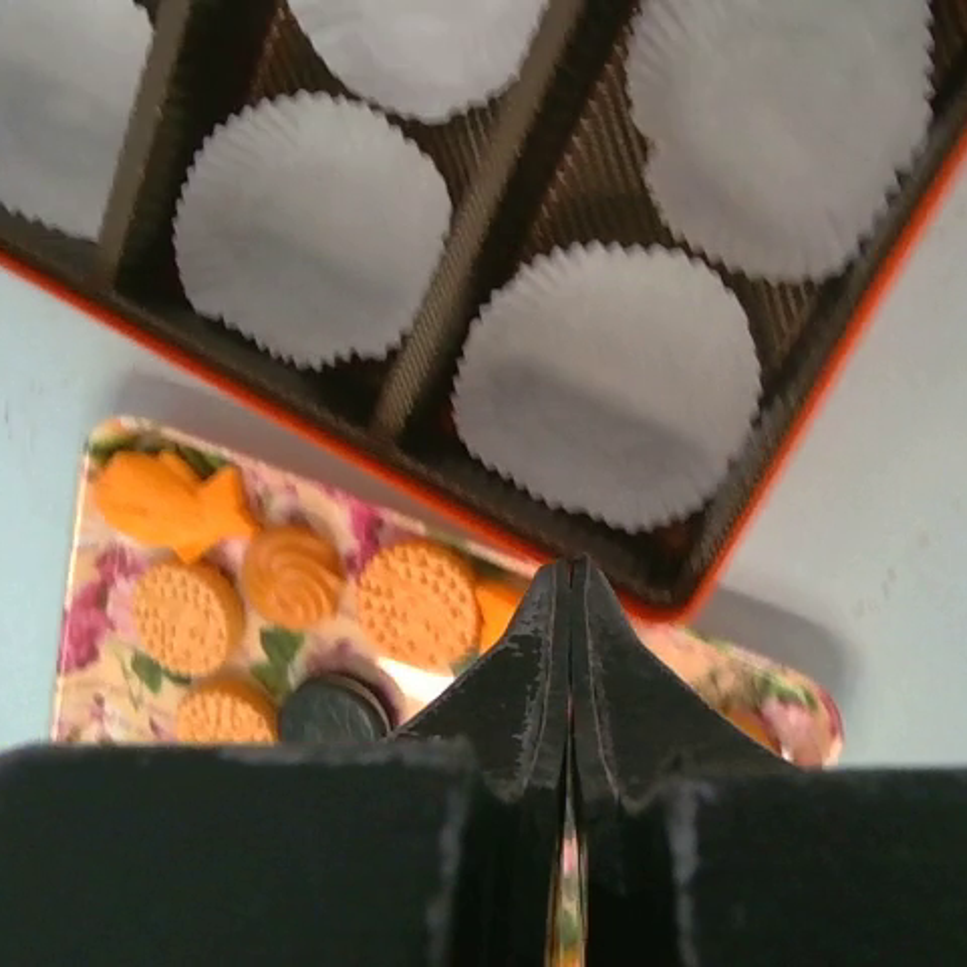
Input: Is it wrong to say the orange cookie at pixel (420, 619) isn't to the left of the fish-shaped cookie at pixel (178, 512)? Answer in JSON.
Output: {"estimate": "no"}
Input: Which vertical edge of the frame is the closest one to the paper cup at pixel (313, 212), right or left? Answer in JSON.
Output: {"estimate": "left"}
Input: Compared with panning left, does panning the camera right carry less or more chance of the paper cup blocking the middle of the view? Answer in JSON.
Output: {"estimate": "less"}
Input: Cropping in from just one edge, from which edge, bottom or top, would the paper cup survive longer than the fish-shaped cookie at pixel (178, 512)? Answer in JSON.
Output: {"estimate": "bottom"}
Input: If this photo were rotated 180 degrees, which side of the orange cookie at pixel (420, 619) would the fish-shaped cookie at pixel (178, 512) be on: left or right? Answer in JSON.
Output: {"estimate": "right"}
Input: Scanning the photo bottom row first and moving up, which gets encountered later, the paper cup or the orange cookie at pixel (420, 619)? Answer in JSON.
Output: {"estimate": "the paper cup"}
